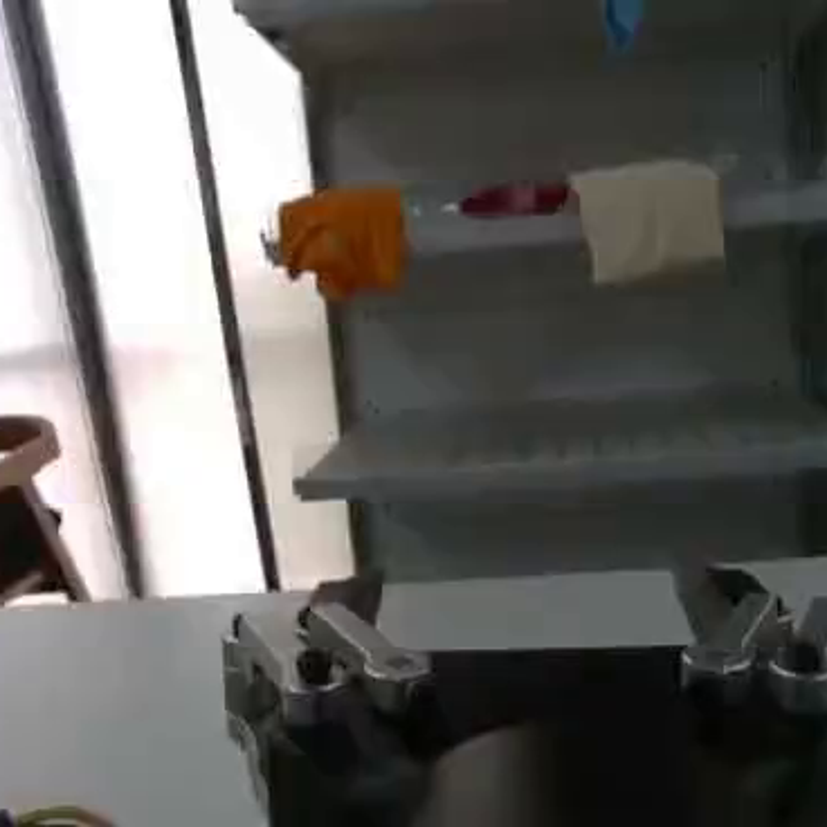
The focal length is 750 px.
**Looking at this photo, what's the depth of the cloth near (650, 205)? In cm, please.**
Approximately 105.6 cm.

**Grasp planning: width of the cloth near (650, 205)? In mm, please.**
Approximately 194 mm.

